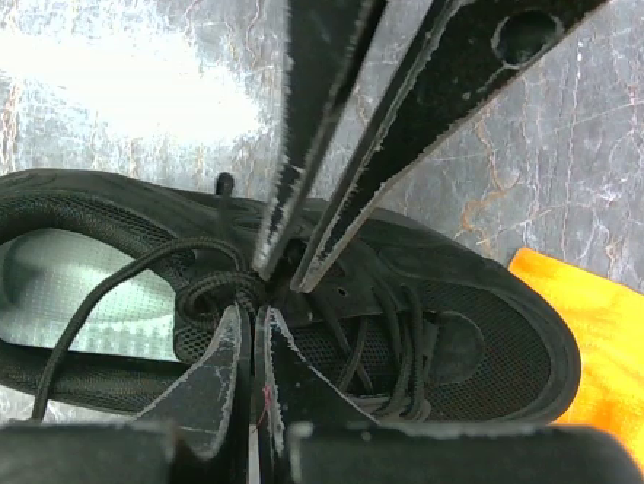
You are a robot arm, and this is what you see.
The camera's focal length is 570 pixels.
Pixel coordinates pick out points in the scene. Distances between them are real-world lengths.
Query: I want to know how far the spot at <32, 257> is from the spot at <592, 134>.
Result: 0.288 meters.
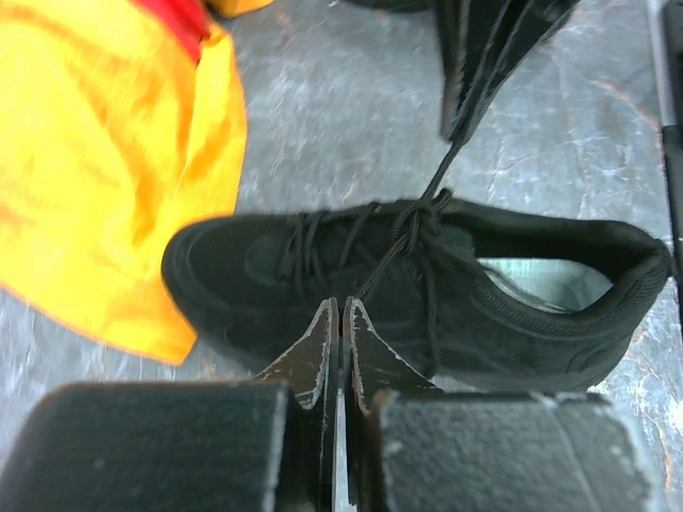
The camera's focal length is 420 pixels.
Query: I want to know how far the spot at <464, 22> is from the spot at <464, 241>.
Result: 0.096 meters.
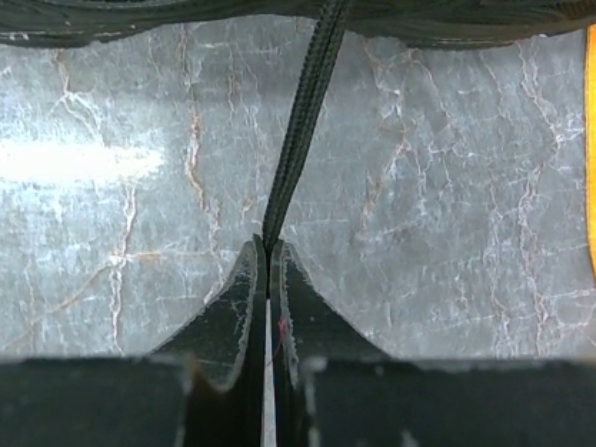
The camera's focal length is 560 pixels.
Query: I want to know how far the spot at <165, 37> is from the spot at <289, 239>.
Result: 0.097 meters.
